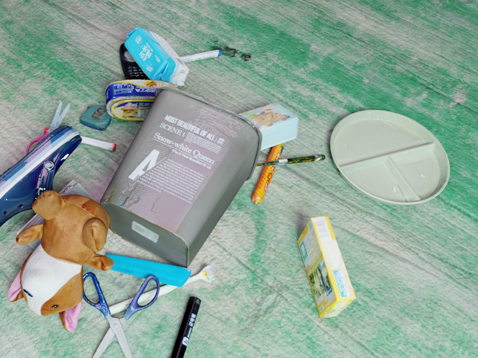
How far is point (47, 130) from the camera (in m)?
0.88
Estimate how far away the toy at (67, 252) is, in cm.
65.9
